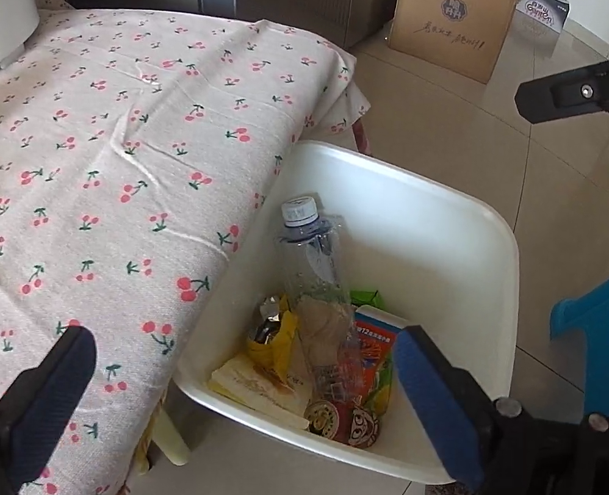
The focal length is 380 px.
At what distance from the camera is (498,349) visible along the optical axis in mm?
231

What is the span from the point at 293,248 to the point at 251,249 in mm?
52

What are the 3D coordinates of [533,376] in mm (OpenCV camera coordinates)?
(373, 205, 493)

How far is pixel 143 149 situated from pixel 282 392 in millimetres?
256

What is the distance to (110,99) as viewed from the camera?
24.3 cm

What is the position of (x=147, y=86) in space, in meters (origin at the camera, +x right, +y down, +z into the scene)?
(-0.118, -0.125, 0.252)

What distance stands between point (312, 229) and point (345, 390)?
0.19 meters

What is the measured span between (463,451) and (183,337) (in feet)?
0.43

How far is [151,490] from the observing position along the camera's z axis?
349mm

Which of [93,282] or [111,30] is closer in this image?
[93,282]

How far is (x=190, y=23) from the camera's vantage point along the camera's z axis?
1.039 feet

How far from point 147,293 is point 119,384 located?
0.150ft

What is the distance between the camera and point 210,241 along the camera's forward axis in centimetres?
18.2

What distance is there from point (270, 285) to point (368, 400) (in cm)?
17.7

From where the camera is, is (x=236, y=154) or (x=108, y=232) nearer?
(x=108, y=232)

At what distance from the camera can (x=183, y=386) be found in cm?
18.7

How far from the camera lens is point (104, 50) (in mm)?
285

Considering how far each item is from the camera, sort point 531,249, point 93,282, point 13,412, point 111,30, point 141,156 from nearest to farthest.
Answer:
point 13,412
point 93,282
point 141,156
point 111,30
point 531,249

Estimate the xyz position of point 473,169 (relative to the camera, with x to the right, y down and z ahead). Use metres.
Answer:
(0.359, -0.154, 0.719)

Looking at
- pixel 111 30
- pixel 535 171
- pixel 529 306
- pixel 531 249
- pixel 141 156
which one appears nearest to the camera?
pixel 141 156

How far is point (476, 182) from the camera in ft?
2.29

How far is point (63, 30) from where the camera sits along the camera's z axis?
1.018ft

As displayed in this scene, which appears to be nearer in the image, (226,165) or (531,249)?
(226,165)
